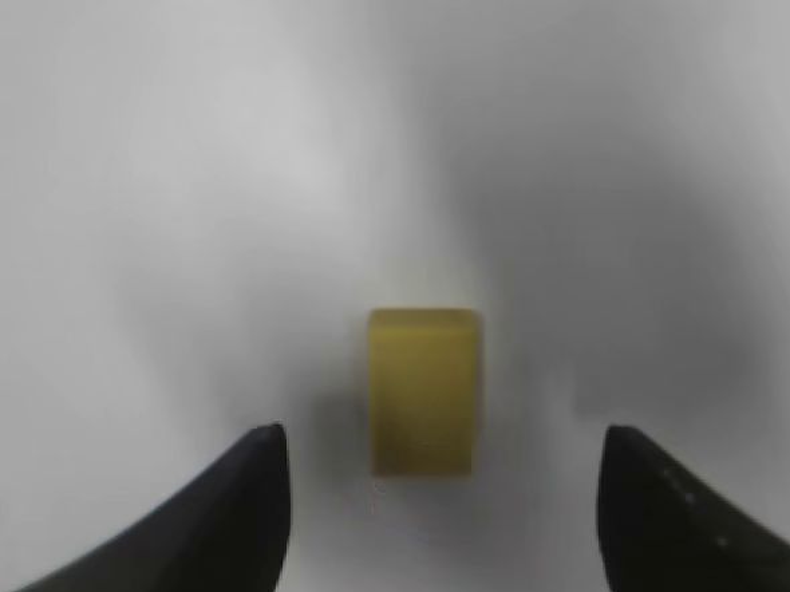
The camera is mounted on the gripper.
[request] If I want the fingers aimed exactly at the yellow eraser at (425, 389), how do I shift them without going forward? Tell me briefly.
[reply] It needs 0.3 centimeters left and 1.3 centimeters up.
[request] Along the approach axis only, how far from the fingertips to the yellow eraser at (425, 389)? Tell me briefly.
[reply] I'd say 1.5 centimeters.
